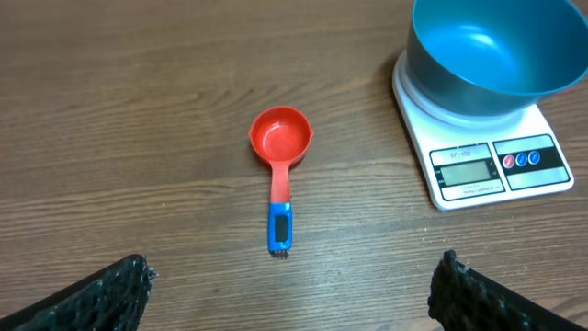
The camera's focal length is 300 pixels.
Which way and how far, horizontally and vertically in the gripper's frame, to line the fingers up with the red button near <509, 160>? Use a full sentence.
Move the gripper 23.0 cm to the right and 6.2 cm down.
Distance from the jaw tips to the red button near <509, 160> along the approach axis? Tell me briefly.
Close to 21.7 cm.
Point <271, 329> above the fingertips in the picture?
No.
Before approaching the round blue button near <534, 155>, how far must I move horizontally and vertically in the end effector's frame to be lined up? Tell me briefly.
Go 25.8 cm to the right and 5.8 cm down.
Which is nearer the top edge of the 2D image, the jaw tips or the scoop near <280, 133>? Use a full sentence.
The scoop near <280, 133> is closer to the top edge than the jaw tips.
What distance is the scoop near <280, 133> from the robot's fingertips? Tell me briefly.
About 25.3 cm.
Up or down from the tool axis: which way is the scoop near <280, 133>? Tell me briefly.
Go down.
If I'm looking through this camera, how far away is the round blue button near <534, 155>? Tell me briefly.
About 31.9 cm.
